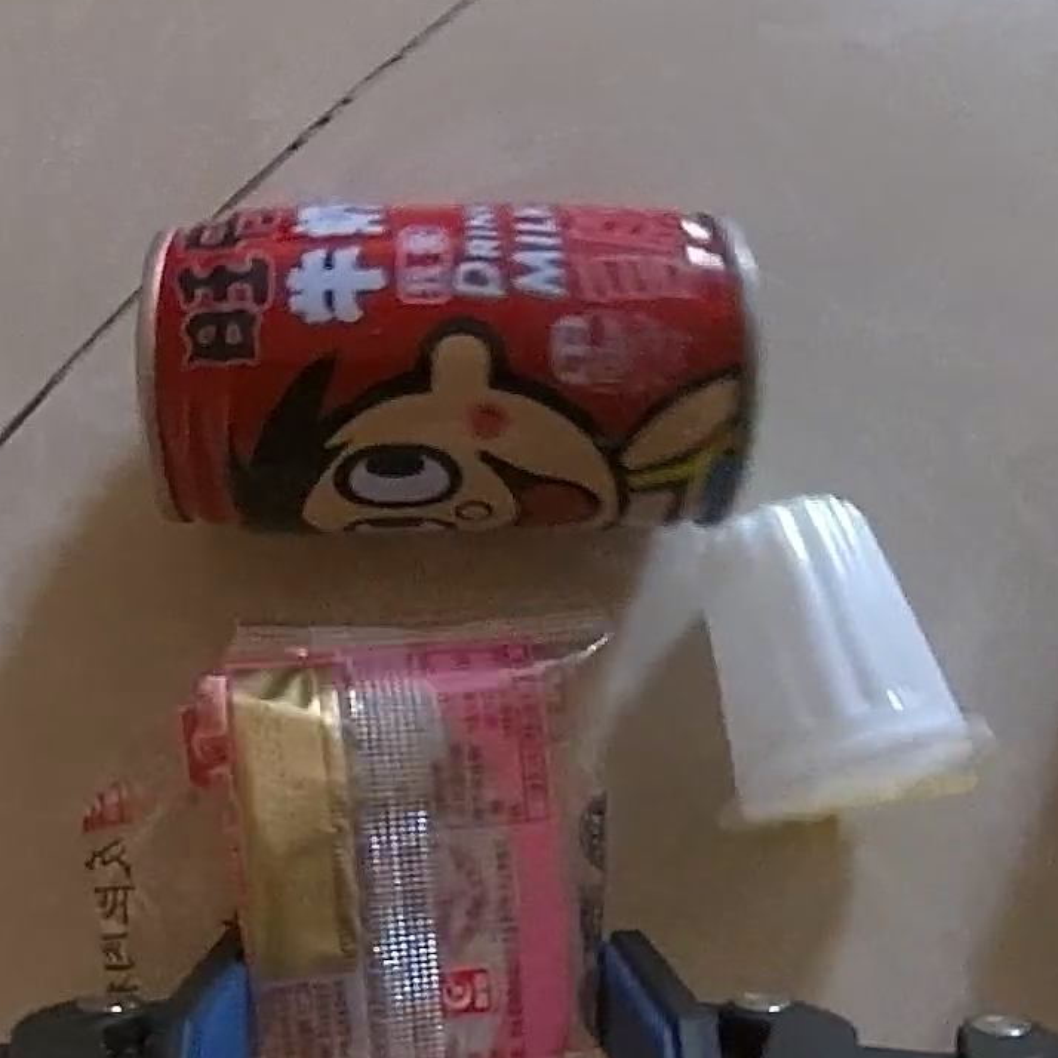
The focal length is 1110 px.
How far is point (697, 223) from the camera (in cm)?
14.8
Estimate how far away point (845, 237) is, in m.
0.199
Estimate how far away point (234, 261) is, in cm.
14.2
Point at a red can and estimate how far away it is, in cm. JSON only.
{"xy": [340, 368], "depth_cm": 14.2}
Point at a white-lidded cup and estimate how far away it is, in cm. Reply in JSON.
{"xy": [840, 709], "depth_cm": 15.6}
